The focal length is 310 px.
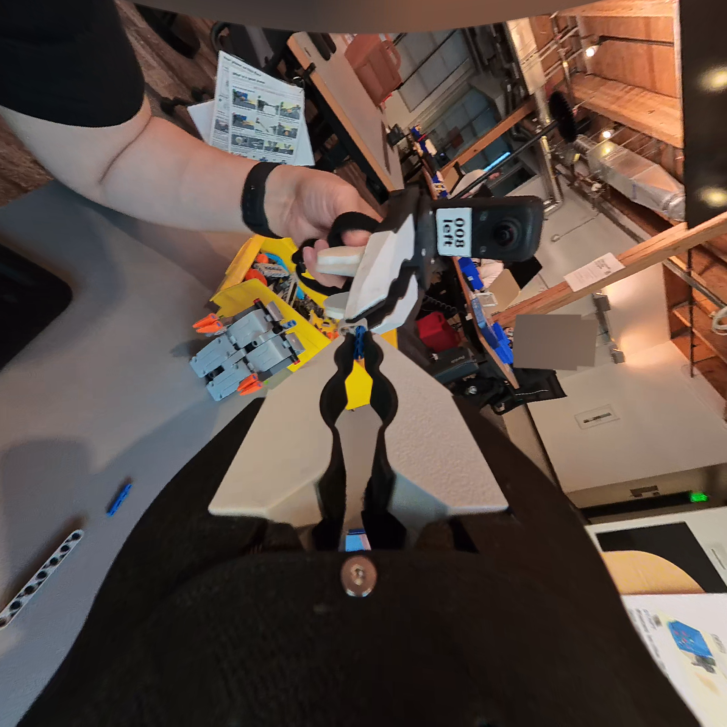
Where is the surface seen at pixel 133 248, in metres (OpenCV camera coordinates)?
(-0.264, -0.132, 0.350)

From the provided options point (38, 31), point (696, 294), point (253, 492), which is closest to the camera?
point (253, 492)

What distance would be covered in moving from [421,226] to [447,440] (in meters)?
0.189

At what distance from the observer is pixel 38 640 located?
0.189 meters

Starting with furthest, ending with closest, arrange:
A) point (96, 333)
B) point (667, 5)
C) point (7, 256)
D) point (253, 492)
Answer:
point (667, 5) → point (96, 333) → point (7, 256) → point (253, 492)

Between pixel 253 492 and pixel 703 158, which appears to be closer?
pixel 253 492

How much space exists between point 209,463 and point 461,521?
59 millimetres

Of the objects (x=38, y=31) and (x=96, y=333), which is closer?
(x=38, y=31)

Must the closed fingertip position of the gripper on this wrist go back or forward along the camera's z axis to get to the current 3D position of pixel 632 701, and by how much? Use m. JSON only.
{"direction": "back", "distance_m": 0.114}

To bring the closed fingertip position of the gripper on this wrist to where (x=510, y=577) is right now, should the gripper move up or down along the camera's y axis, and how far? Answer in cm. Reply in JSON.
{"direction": "down", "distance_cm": 4.8}

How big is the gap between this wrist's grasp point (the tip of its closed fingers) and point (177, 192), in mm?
268

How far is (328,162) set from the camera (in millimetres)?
1435

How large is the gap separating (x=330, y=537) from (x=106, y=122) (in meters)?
0.474

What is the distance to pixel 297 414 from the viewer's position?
0.088 metres

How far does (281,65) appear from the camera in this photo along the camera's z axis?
1499 millimetres

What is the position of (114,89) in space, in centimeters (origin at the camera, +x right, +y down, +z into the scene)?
(-20.1, -22.2, 24.6)

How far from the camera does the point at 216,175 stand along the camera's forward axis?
0.280 metres

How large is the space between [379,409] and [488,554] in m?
0.055

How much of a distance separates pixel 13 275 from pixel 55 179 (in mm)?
149

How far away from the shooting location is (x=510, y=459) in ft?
0.246

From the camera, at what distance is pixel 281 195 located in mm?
256

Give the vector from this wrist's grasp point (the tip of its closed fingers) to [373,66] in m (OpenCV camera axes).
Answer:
(0.068, -1.959, 1.875)

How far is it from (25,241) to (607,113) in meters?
6.509

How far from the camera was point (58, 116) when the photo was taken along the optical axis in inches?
9.34

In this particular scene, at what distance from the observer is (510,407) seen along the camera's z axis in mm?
3049

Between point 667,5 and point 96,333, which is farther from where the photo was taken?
point 667,5

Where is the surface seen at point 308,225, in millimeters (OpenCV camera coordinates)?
(-46, -116, 256)
